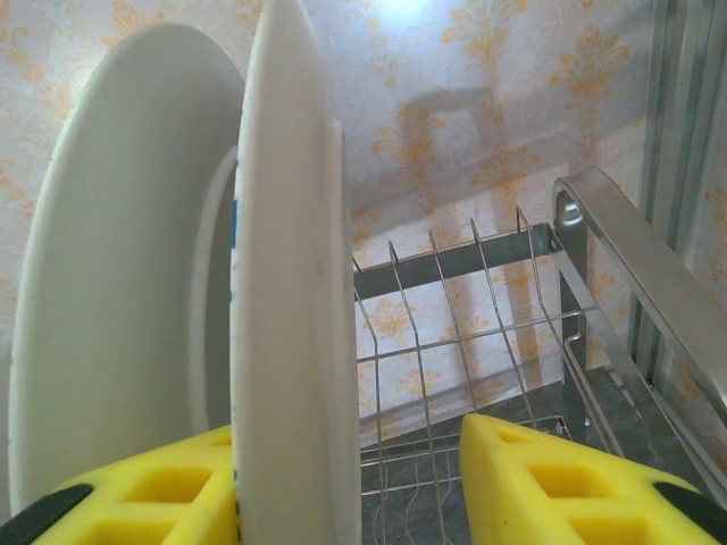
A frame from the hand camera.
> Report the depth value at the spot at pixel x=611, y=57. Use meters.
0.327
> Report the depth value at the spot at pixel x=422, y=525. Use meters.
0.482
> Report the depth value at the spot at pixel x=386, y=432. Use meters.
0.575
> Report the depth value at the spot at pixel x=485, y=317. Use meters.
0.492
> Report the depth value at the spot at pixel x=219, y=434. Use meters.
0.081
> Report the depth value at the spot at pixel x=406, y=193. Use meters.
0.377
> Estimate the true distance between the spot at pixel x=406, y=193 and the spot at pixel x=68, y=304. Use meters.
0.319
> Camera distance of the spot at pixel x=68, y=304 in meters?
0.077
